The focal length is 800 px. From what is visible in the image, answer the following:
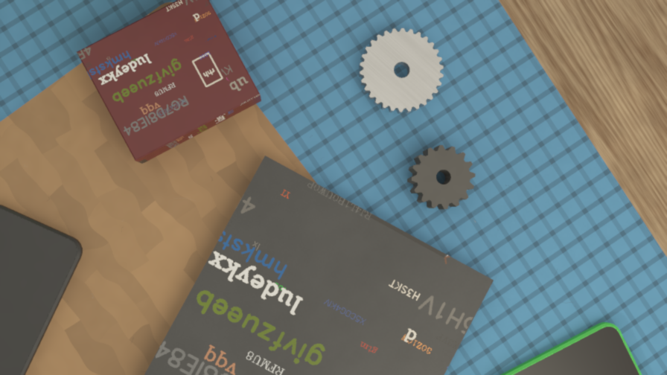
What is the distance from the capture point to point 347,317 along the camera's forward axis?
0.518 m

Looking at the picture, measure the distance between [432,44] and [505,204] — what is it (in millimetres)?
119

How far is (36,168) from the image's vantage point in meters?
0.522

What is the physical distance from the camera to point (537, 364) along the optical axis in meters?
0.531

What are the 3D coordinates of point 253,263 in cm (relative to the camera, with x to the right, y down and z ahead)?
(-5.2, 4.9, 51.5)

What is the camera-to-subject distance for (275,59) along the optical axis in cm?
53.6

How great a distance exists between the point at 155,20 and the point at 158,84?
0.041 meters

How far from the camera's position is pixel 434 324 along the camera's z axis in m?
0.521

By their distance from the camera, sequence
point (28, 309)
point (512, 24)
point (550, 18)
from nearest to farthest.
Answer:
point (28, 309) → point (512, 24) → point (550, 18)

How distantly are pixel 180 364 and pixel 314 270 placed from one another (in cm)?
10.4

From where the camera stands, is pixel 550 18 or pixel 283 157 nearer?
pixel 283 157

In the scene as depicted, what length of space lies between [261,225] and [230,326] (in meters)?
0.067

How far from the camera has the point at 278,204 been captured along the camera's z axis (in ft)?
1.698

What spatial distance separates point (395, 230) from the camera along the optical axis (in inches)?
20.55

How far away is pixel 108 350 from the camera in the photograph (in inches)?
20.48

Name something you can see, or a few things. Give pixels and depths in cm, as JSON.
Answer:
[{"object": "gear", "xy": [451, 172], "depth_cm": 52.2}, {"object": "box", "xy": [169, 77], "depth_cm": 50.2}]

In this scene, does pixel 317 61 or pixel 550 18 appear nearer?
pixel 317 61

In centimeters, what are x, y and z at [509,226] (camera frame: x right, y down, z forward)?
(11.9, 2.6, 54.2)
